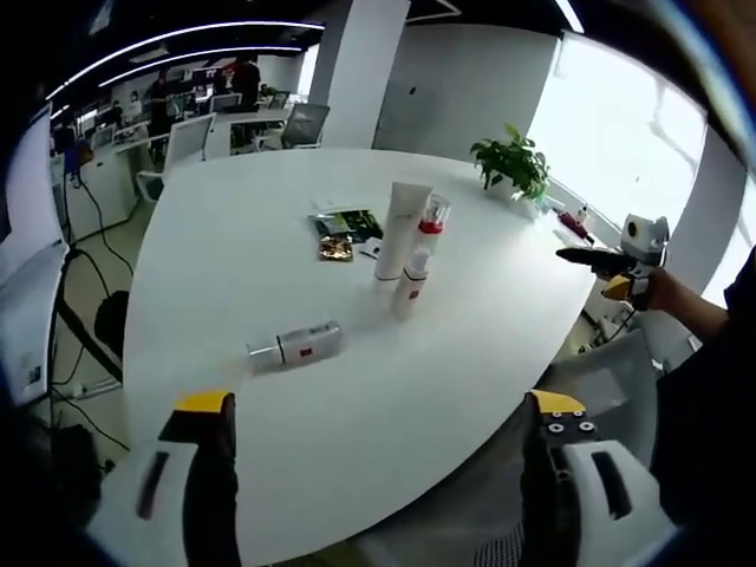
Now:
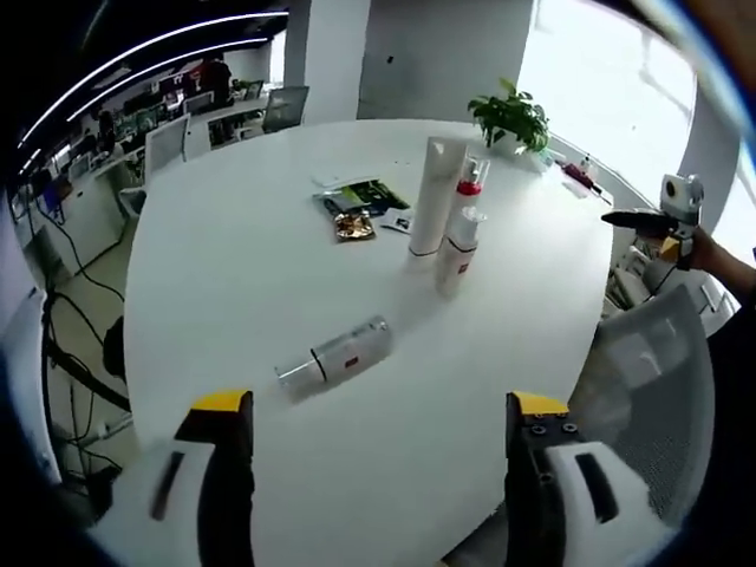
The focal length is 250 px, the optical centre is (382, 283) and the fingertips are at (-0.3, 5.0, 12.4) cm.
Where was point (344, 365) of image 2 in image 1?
[299, 353]
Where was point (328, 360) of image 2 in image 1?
[288, 347]
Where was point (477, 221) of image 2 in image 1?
[426, 255]
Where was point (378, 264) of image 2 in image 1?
[347, 282]
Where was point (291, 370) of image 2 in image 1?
[259, 349]
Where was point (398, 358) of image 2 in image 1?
[346, 358]
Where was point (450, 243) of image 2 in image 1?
[404, 272]
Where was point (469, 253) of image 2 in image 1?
[419, 282]
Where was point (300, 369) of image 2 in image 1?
[266, 350]
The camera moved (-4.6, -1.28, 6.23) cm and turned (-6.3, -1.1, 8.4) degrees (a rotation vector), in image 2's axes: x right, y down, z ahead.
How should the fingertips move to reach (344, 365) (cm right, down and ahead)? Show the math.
Same point in image 1: (299, 353)
Lens distortion: too large to triangulate
Depth ≈ 23.1 cm
Right of the camera ≈ -3.7 cm
Down from the camera ≈ 7.9 cm
From the fingertips = (right, down, depth) − fingertips = (-3.7, 7.9, 23.1) − (-0.3, 5.0, 12.4) = (-3.4, 2.9, 10.7) cm
Is that point where the fingertips would close? no
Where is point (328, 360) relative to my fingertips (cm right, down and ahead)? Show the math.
Same point in image 1: (288, 347)
Lens distortion: too large to triangulate
Depth ≈ 22.2 cm
Right of the camera ≈ -5.0 cm
Down from the camera ≈ 7.1 cm
From the fingertips = (right, down, depth) − fingertips = (-5.0, 7.1, 22.2) − (-0.3, 5.0, 12.4) = (-4.7, 2.1, 9.8) cm
Is that point where the fingertips would close? no
